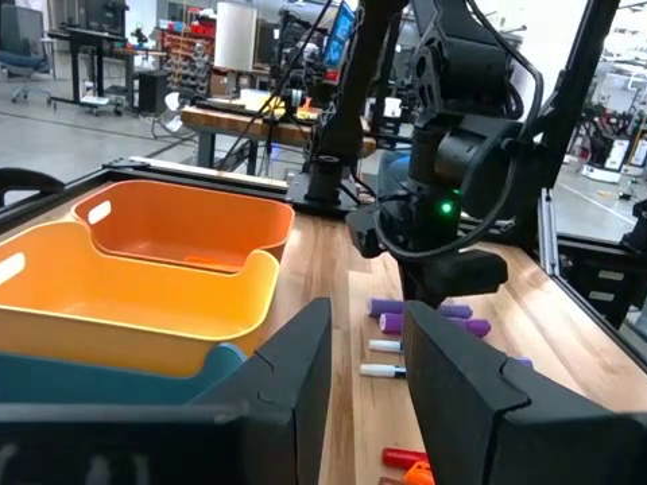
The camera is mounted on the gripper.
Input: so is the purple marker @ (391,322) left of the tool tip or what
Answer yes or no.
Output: no
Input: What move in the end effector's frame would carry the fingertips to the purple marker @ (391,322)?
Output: right by 1.8in, down by 7.1in and forward by 12.2in
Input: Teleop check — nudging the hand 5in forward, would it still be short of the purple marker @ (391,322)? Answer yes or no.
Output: yes
